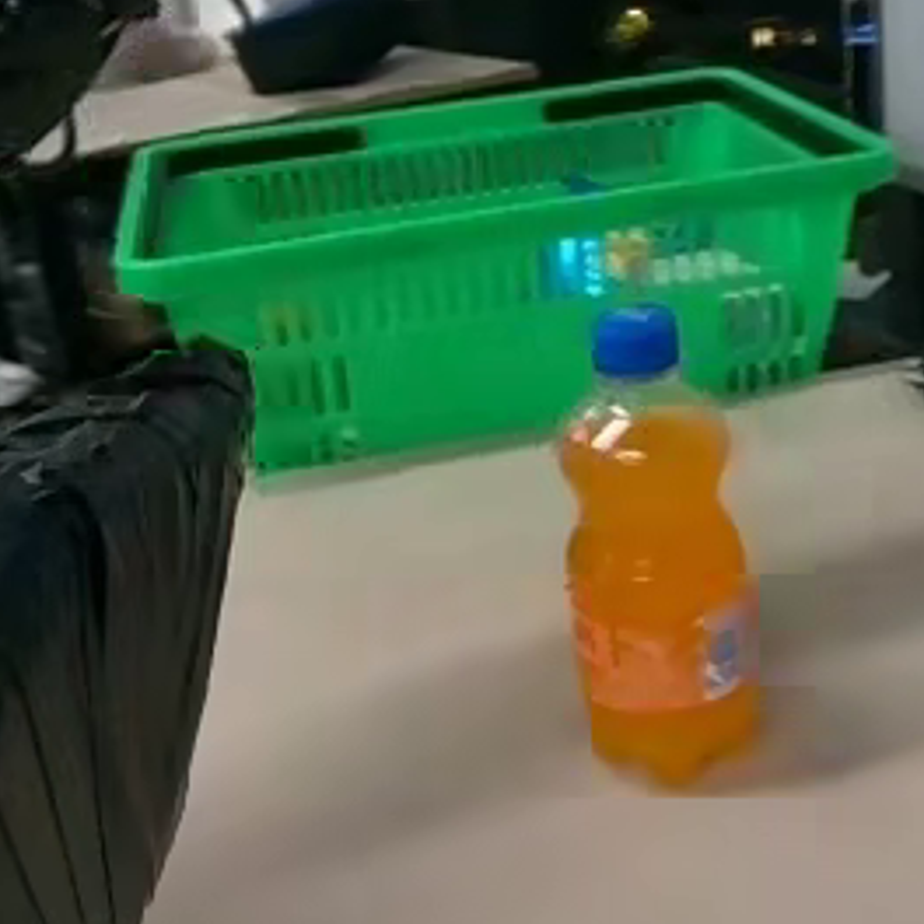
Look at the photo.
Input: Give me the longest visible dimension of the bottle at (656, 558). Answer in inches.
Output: Around 5.9 inches, longest side.
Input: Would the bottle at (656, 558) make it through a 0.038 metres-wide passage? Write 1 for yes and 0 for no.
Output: 0
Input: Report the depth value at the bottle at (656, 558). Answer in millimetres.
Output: It's roughly 415 millimetres from the lens.
